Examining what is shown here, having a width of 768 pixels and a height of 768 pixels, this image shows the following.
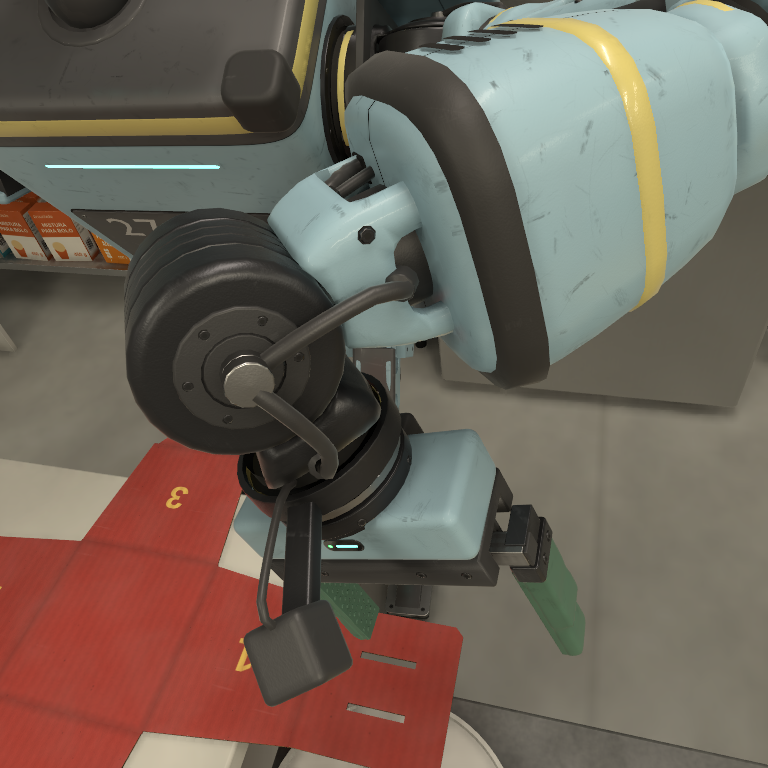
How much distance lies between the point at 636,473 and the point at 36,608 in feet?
4.387

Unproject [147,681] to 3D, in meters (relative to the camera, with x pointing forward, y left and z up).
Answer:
(0.491, 0.174, -0.219)

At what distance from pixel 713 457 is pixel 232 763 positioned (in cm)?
141.4

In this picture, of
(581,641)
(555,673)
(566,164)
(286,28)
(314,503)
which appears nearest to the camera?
(566,164)

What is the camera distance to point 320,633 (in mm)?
211

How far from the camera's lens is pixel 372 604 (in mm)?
389

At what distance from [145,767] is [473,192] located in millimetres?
452

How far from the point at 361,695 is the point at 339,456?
29.1 cm

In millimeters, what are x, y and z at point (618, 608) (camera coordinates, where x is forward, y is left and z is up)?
(1345, -472, -452)

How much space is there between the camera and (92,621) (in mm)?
530

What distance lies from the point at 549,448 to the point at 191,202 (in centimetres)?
120.8

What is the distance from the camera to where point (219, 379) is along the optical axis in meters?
0.204

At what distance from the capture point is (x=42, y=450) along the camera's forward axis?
6.049 feet

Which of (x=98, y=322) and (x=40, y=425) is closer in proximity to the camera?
(x=40, y=425)

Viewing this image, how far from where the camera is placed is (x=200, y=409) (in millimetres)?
207

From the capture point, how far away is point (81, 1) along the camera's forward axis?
49.1 cm

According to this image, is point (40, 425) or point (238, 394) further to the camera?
point (40, 425)

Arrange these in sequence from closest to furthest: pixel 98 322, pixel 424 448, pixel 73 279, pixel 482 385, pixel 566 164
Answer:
pixel 566 164 < pixel 424 448 < pixel 482 385 < pixel 98 322 < pixel 73 279

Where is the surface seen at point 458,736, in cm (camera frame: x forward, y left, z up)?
(49.4, -5.5, -26.1)

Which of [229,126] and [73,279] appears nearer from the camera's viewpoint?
[229,126]

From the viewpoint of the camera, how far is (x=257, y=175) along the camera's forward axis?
0.566 metres

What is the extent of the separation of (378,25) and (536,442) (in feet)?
4.076

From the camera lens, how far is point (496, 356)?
0.224 meters
